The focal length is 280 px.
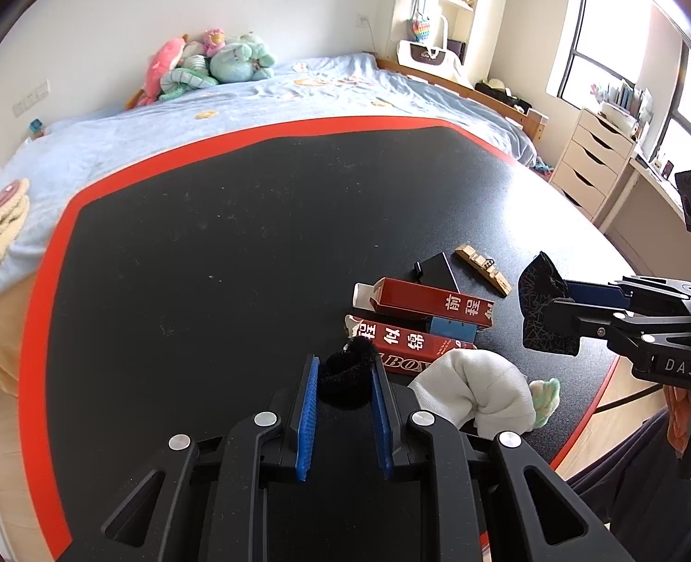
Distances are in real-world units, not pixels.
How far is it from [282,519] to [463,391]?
0.366 ft

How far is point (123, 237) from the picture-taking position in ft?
0.69

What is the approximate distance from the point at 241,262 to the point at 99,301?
12.8cm

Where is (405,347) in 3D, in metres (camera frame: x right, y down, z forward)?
(0.033, 0.037, 0.153)

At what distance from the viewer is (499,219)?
279 millimetres

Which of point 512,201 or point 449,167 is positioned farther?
point 449,167

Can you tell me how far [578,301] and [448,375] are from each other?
114 mm

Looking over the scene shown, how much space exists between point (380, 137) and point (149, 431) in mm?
437

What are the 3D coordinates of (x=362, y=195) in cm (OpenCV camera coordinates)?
(1.7, -8.5, 27.3)

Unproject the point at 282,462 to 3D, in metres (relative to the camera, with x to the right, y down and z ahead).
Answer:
(-0.017, 0.048, 0.063)

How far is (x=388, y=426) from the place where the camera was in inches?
2.95

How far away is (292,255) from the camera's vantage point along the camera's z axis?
21.0 cm

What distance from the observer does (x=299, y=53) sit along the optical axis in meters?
1.15

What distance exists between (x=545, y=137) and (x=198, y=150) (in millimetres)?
2259

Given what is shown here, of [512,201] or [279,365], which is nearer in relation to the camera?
[279,365]

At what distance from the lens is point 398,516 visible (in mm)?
104

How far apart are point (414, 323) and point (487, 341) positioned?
0.06 m

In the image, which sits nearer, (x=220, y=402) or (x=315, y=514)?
(x=315, y=514)

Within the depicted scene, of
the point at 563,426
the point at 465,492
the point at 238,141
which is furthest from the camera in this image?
the point at 238,141

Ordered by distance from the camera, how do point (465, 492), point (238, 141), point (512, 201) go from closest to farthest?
point (465, 492)
point (512, 201)
point (238, 141)

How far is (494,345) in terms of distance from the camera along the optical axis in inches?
6.89

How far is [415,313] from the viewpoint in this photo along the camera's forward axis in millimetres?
171

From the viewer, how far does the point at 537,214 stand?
306 mm
